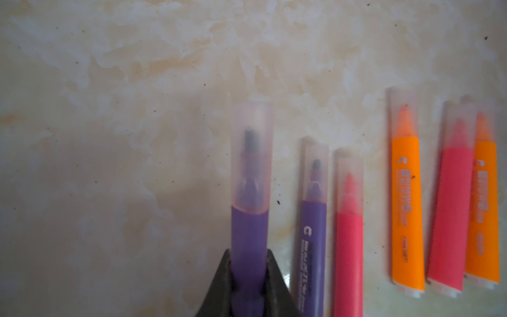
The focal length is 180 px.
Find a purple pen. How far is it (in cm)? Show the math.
Position in the image: (314, 207)
Edges: (300, 229), (325, 230)
Size in pixels = sqrt((325 - 300)^2 + (230 - 229)^2) = 25 px
Actual size: about 1.5 cm
Distance from the camera = focal length * actual size / size in pixels = 180 * 1.5 / 25 = 10.8 cm
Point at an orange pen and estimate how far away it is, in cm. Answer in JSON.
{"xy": [407, 205], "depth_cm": 11.9}
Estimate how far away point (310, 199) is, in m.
0.12
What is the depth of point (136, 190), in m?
0.11
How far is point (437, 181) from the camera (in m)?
0.14
